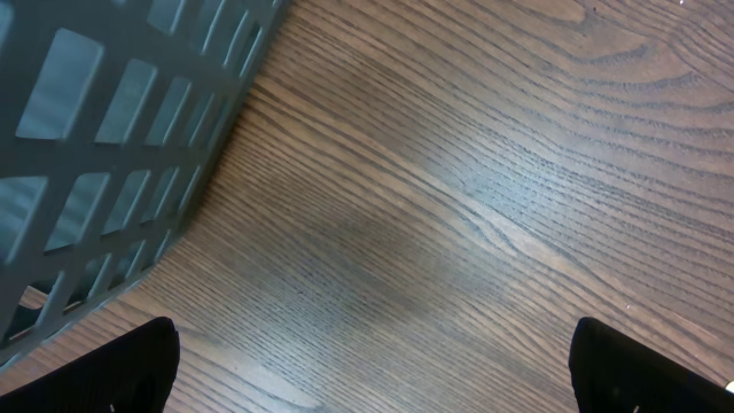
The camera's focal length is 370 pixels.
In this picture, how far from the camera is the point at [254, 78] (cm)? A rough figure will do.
22 cm.
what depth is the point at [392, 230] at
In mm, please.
227 mm.
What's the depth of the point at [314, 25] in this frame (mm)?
219 mm.
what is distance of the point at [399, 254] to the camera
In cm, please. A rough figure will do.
23 cm.
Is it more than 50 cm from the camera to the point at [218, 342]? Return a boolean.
False
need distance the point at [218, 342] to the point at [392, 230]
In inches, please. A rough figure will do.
5 in.
